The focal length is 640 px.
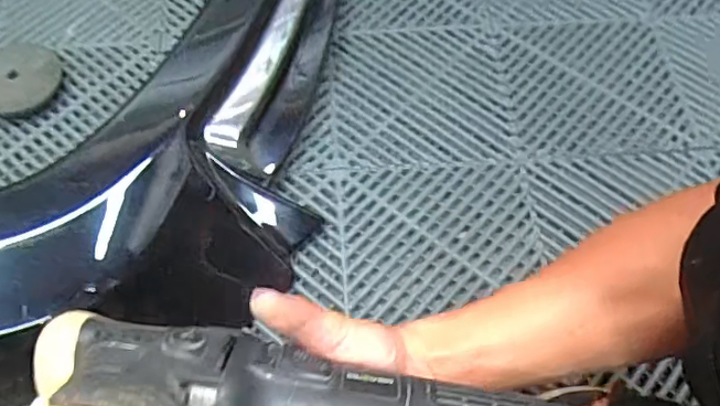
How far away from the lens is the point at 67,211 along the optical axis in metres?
0.543

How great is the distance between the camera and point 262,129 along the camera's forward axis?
0.665 metres

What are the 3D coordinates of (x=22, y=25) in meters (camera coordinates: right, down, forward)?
(-0.403, -0.207, 0.785)

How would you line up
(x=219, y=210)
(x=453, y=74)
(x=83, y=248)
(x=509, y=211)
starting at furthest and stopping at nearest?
(x=453, y=74)
(x=509, y=211)
(x=219, y=210)
(x=83, y=248)

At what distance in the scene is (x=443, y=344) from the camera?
0.389 m

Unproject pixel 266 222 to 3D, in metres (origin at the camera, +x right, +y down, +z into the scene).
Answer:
(-0.090, 0.021, 0.613)

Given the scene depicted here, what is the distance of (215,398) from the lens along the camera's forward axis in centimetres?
31.2

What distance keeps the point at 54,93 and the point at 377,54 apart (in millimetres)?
365

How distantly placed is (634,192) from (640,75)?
15.6 cm

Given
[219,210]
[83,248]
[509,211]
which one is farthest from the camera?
[509,211]

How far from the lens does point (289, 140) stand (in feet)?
2.242

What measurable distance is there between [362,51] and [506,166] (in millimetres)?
220

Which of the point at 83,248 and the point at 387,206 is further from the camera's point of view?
the point at 387,206

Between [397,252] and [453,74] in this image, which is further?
[453,74]

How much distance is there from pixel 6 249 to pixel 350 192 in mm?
321

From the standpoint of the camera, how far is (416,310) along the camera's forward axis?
606 mm

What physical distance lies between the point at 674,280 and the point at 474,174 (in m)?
0.327

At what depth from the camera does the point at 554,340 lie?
38.1 cm

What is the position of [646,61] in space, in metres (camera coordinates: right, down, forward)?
(0.330, -0.159, 0.758)

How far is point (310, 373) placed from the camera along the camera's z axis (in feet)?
1.079

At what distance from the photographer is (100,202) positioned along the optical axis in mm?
551

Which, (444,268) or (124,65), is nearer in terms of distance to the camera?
(444,268)

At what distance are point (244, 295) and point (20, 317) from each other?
0.619 ft
